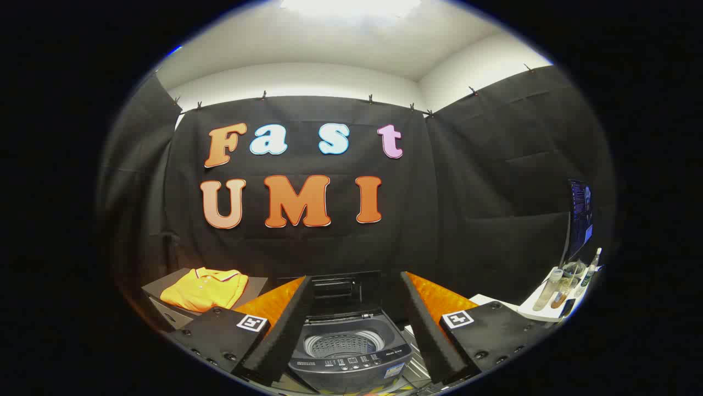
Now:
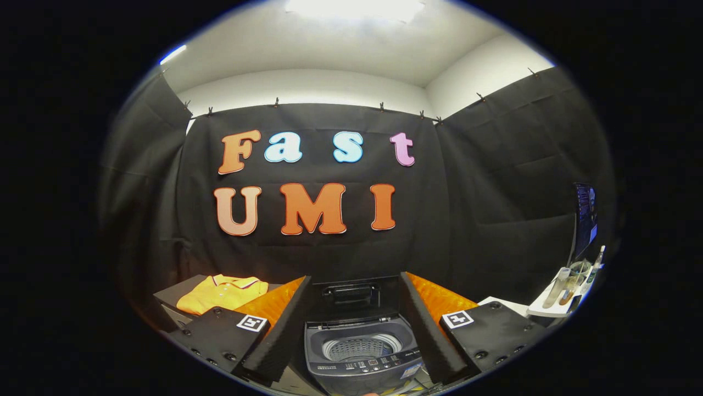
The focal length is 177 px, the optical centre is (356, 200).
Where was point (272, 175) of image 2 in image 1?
[256, 168]
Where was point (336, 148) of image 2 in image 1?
[321, 140]
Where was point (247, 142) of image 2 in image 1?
[233, 135]
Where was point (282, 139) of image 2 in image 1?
[268, 132]
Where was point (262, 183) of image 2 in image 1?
[247, 176]
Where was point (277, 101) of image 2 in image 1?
[264, 94]
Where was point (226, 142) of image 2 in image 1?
[212, 136]
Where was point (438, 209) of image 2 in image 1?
[426, 202]
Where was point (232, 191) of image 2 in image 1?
[217, 184]
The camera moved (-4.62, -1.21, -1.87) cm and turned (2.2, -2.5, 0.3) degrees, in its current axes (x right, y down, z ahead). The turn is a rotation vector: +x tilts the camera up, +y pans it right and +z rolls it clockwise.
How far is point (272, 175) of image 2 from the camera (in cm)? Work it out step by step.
Match in image 1: (256, 168)
Lens distortion: too large to triangulate
Depth: about 93.2 cm
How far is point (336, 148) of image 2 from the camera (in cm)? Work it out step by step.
Match in image 1: (321, 140)
Lens distortion: too large to triangulate
Depth: about 107.8 cm
